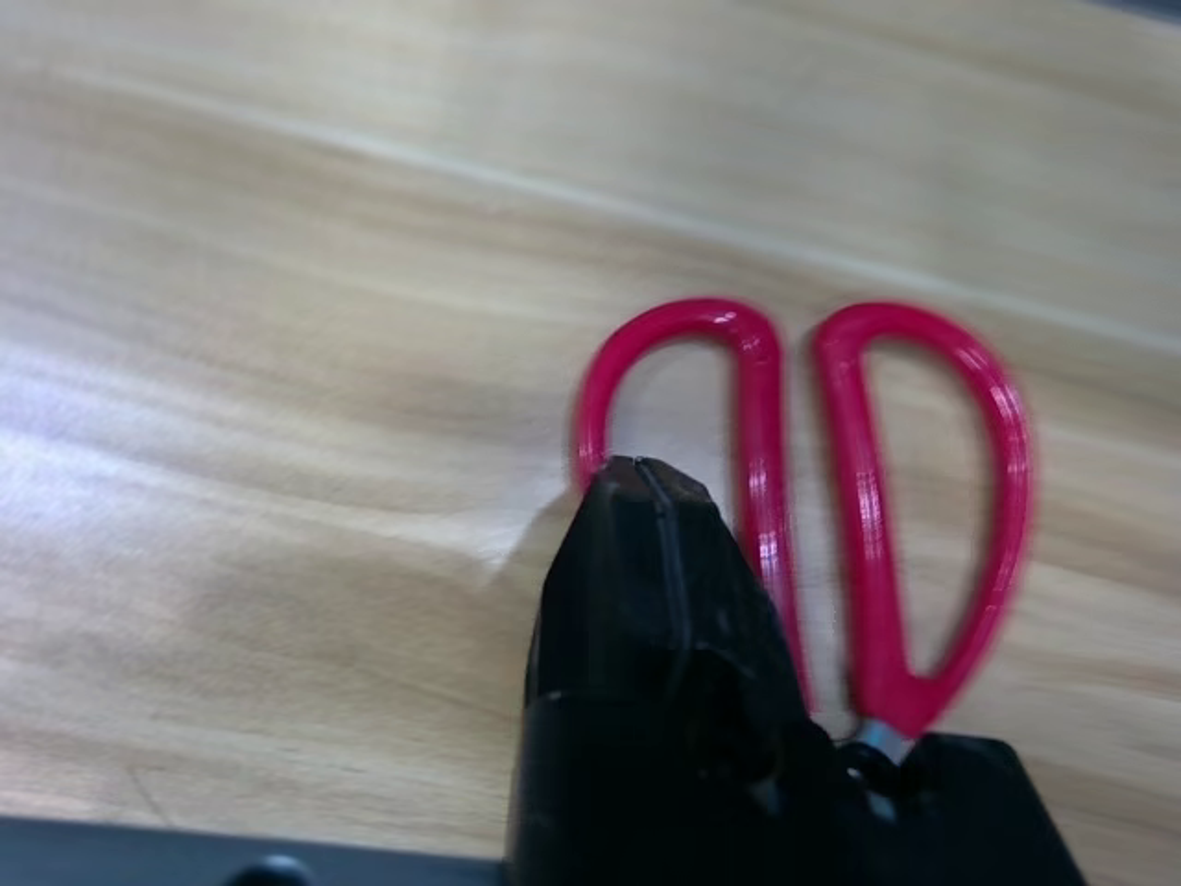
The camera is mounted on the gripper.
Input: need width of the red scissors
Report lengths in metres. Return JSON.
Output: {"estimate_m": 0.038}
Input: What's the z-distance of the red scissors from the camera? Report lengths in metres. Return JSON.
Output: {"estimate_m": 0.126}
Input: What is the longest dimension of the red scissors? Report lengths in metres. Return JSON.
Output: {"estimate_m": 0.075}
